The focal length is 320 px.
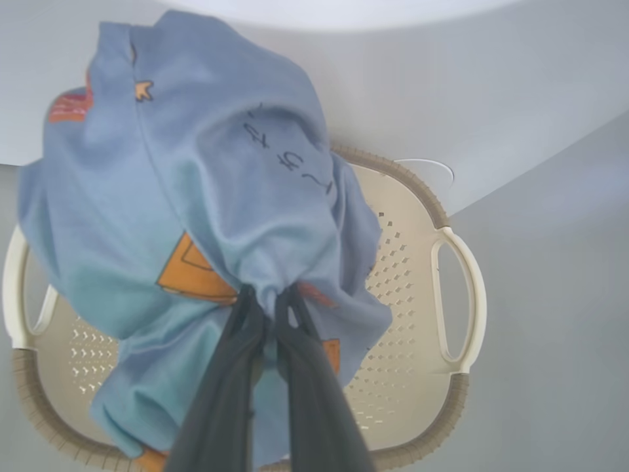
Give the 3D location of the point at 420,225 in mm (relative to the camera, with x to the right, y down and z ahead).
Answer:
(86, -8, 277)

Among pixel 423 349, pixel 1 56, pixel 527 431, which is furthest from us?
pixel 527 431

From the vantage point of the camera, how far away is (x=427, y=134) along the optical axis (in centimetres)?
27.5

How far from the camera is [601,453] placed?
0.42 m

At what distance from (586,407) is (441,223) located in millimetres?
384

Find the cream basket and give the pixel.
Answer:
(459, 393)

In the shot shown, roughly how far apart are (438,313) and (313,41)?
0.680ft

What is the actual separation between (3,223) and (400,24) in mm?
403

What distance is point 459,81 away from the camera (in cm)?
22.3

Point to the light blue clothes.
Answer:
[201,177]

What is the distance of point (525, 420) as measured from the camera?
40.4 cm

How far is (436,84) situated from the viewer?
8.82 inches

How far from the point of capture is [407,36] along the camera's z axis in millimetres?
187

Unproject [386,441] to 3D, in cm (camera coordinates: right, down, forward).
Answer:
(4.5, 13.1, 21.1)

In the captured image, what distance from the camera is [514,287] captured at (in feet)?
1.54

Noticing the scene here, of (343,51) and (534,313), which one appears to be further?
(534,313)

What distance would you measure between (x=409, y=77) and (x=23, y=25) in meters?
0.23

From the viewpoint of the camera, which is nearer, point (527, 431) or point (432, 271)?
point (432, 271)

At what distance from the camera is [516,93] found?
0.24 meters
